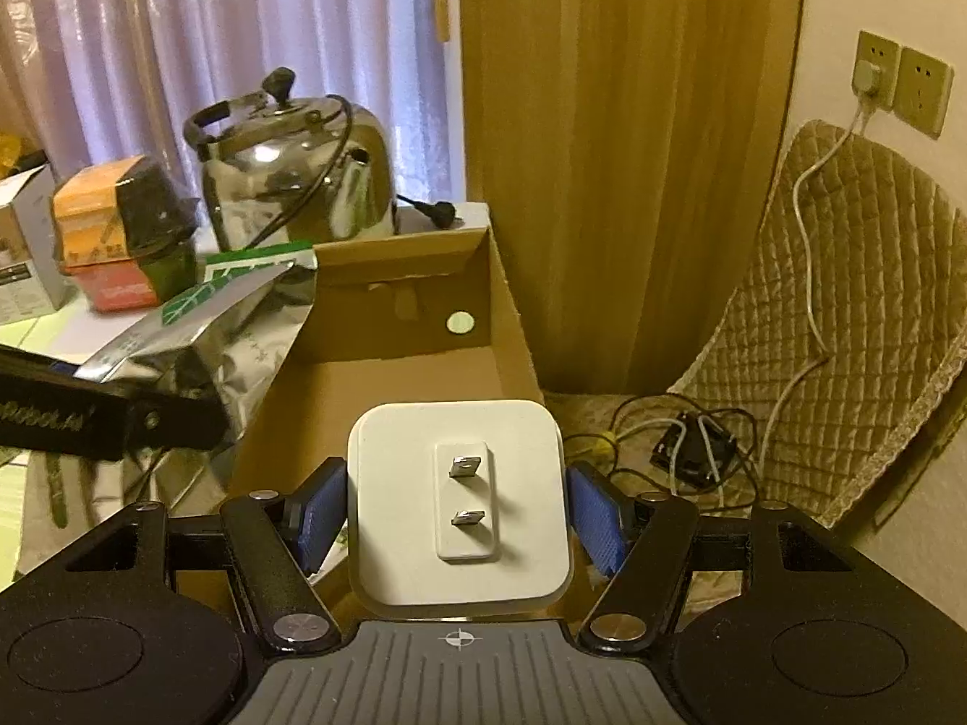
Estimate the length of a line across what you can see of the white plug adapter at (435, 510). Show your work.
Real size ≈ 5.0 cm
Opposite edges: (348, 514), (565, 506)
Size in the image = √((565 - 348)² + (514 - 506)²) = 217 px
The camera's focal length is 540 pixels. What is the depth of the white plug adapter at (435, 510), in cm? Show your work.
Distance from the camera = focal length × real size / size in the image = 540 × 5.0 / 217 = 12.4 cm
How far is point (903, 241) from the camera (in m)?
0.424
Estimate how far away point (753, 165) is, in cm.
73.6
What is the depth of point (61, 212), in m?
0.496
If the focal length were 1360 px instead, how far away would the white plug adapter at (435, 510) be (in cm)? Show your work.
Distance from the camera = focal length × real size / size in the image = 1360 × 5.0 / 217 = 31.3 cm
